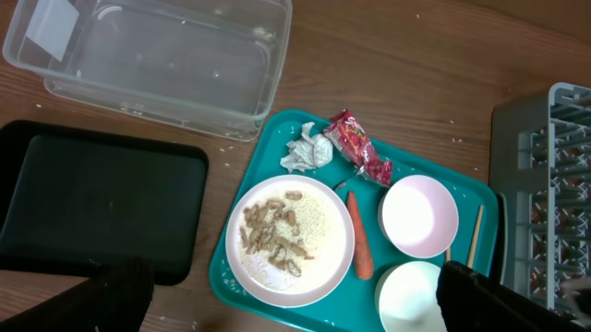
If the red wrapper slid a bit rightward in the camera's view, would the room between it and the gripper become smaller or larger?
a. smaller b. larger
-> b
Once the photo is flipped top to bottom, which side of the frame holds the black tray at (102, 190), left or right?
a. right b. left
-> b
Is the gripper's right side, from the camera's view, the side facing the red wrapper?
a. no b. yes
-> b
